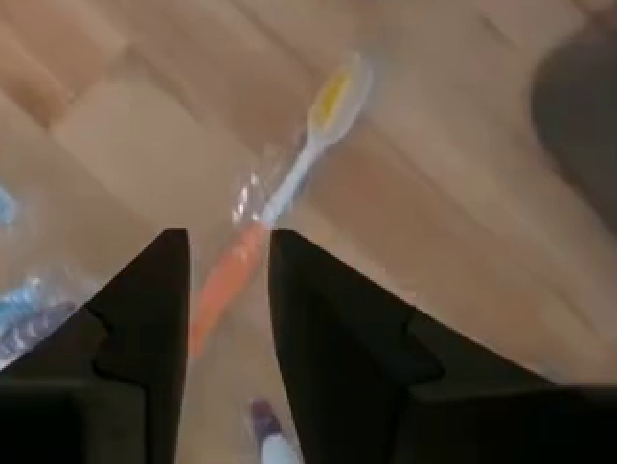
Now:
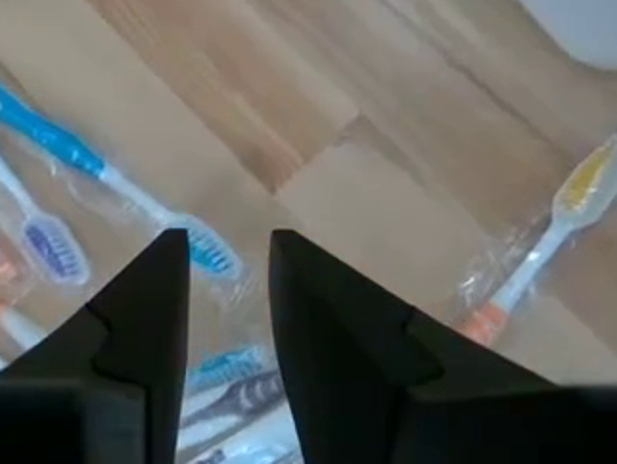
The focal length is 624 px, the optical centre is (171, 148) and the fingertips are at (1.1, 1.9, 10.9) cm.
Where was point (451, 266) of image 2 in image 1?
[222, 189]
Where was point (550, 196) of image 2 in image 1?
[305, 115]
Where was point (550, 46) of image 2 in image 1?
out of view
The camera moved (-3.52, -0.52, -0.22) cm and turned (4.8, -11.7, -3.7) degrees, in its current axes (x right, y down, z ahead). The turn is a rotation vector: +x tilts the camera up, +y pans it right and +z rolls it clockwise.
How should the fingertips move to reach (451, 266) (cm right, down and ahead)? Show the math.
In image 1: (222, 189)
Lens distortion: small
Without the rotation = (222, 189) rotated by (-4.8, 11.7, 3.7) degrees = (351, 252)
Parallax in x = 351 - 451 = -100 px
Pixels from centre = 351 - 171 = 180 px
Depth = (focal length × move right - pixels from centre × move ahead) / parallax = (624 × (-3.52) - 180 × (-0.22)) / (-100) = (-2196.48 - (-39.6)) / (-100) = -2156.88 / (-100) = 21.6 cm
Right of the camera = (x - centre x) × depth / focal length = (451 - 171) × 21.6 / 624 = 9.7 cm
Down from the camera = (y - centre y) × depth / focal length = (266 - 148) × 21.6 / 624 = 4.1 cm
From the fingertips = (right, down, depth) - fingertips = (9.7, 4.1, 21.6) - (1.1, 1.9, 10.9) = (8.6, 2.2, 10.7) cm
Between the fingers? no
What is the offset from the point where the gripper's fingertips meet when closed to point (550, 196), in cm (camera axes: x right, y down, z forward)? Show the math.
In image 1: (305, 115)
Lens distortion: small
Without the rotation = (305, 115) rotated by (-4.8, 11.7, 3.7) degrees = (447, 181)
Parallax in x = 447 - 550 = -103 px
Pixels from centre = 447 - 171 = 276 px
Depth = (focal length × move right - pixels from centre × move ahead) / parallax = (624 × (-3.52) - 276 × (-0.22)) / (-103) = (-2196.48 - (-60.72)) / (-103) = -2135.76 / (-103) = 20.7 cm
Right of the camera ≈ 12.7 cm
Down from the camera ≈ 1.6 cm
From the fingertips = (right, down, depth) - fingertips = (12.7, 1.6, 20.7) - (1.1, 1.9, 10.9) = (11.6, -0.3, 9.8) cm
Between the fingers? no
